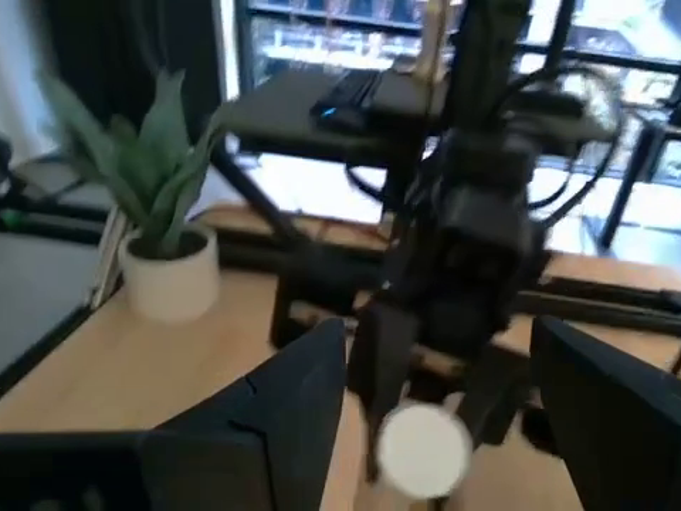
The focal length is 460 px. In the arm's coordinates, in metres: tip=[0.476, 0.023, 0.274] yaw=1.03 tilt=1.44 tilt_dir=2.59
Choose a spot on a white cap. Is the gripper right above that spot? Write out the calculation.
White cap: pixel (423, 437)
Going straight down, the gripper lands at: (415, 473)
Gap right in the image ≈ 0.002 m
Gap up in the image ≈ 0.008 m
Image right, in the arm's axes = (cos(yaw), sin(yaw)) = (cos(1.03), sin(1.03)) = (0.515, 0.857)
Image up, in the arm's axes = (-sin(yaw), cos(yaw)) = (-0.857, 0.515)
Move = gap right × image right + gap up × image up = 0.002 × (0.515, 0.857) + 0.008 × (-0.857, 0.515) = (-0.006, 0.006) m
Goal = tip + move = (0.476, 0.023) + (-0.006, 0.006) = (0.470, 0.029) m
Length of the move = √((-0.006)² + 0.006²) = 0.008 m
Lined up (within 0.02 m)? 0.008 < 0.02, so yes
